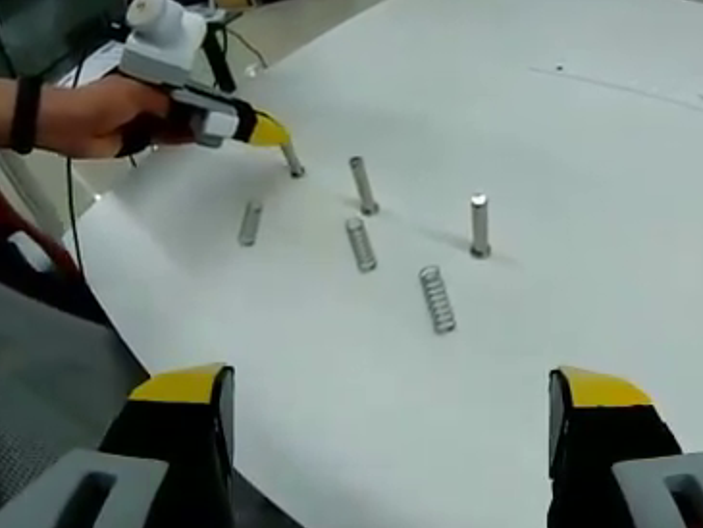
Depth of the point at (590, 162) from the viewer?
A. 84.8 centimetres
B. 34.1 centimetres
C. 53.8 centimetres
B. 34.1 centimetres
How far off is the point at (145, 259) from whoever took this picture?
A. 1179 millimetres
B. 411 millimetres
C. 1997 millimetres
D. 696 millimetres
B. 411 millimetres
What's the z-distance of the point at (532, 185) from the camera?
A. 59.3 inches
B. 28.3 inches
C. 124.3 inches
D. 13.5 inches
D. 13.5 inches
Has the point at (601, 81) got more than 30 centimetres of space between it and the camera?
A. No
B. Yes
B. Yes
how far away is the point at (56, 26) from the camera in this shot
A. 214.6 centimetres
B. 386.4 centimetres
B. 386.4 centimetres
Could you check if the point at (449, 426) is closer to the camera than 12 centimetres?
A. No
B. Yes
A. No
